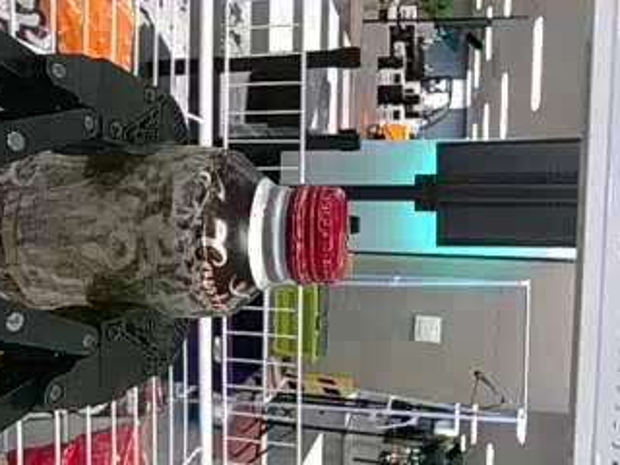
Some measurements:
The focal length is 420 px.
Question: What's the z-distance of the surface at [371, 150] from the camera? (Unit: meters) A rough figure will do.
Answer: The surface at [371, 150] sits about 2.0 metres away.

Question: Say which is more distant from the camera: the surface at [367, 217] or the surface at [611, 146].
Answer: Probably the surface at [367, 217].

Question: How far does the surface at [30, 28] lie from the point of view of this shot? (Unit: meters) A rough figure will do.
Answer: I'd estimate 0.4 metres.

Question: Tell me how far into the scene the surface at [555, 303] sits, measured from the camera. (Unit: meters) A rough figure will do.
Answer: Somewhere near 1.8 metres.

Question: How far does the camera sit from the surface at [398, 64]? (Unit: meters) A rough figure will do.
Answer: 8.6 metres.

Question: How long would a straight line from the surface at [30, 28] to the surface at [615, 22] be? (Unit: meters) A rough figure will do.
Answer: They're about 0.5 metres apart.

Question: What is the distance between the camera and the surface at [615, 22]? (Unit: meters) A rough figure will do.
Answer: 0.3 metres or so.

